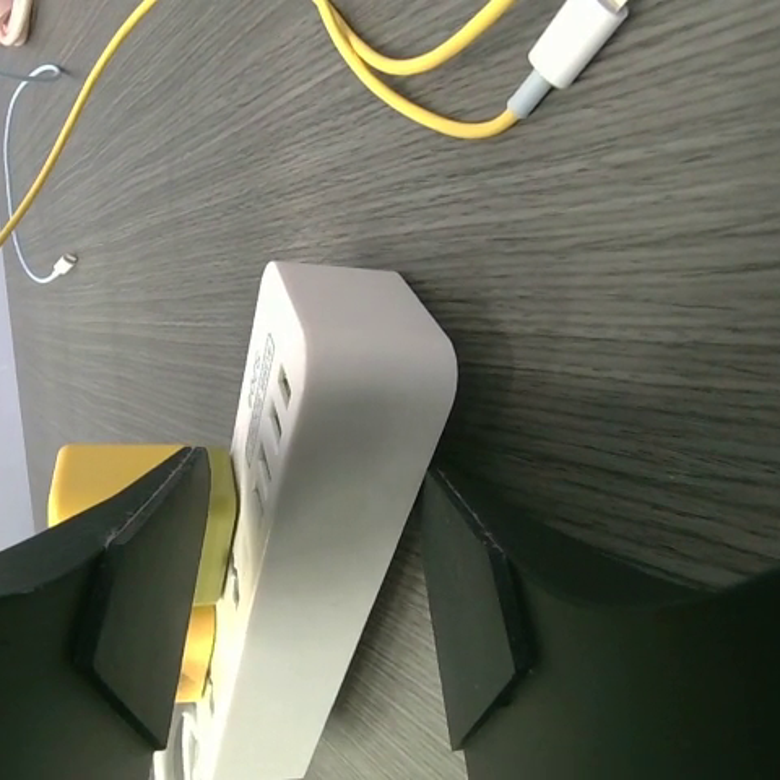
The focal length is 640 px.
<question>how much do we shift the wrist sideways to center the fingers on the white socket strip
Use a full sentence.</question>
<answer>Compared with the fingertips, the white socket strip sits off to the side by 8 millimetres right.</answer>
